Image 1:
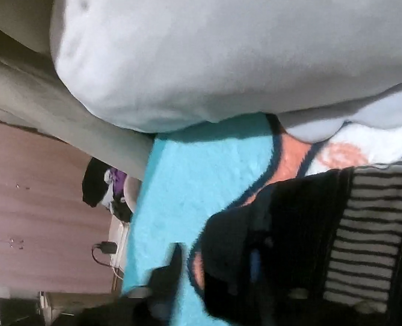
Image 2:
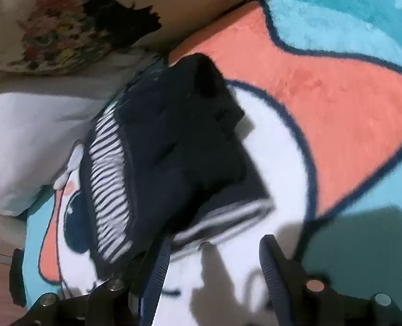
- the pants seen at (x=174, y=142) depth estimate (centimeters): 15.2
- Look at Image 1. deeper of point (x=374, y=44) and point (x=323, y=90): point (x=323, y=90)
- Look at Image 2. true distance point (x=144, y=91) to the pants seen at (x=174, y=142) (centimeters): 6.2
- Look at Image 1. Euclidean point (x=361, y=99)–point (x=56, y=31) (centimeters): 24.8
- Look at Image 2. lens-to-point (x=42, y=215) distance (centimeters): 35.5
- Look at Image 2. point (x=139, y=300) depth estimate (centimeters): 6.7
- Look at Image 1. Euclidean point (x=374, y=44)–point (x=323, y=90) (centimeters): 4.3
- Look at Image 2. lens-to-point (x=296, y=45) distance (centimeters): 17.9
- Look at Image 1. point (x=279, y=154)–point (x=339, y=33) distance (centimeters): 10.7
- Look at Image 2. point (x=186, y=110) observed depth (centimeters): 15.5
